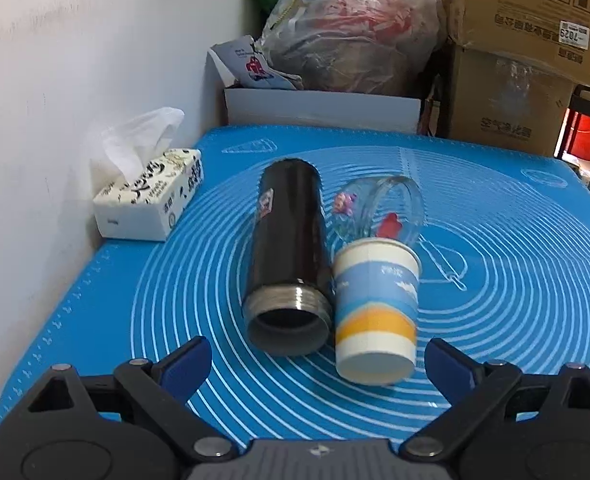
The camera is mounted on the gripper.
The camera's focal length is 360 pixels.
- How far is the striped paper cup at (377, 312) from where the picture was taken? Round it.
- I'd estimate 21 centimeters.
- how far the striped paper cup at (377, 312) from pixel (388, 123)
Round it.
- It's about 46 centimeters.
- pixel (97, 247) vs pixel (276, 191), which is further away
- Pixel (97, 247) is the more distant one.
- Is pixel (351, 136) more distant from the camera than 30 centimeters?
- yes
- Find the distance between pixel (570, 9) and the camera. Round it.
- That's 34 centimeters.
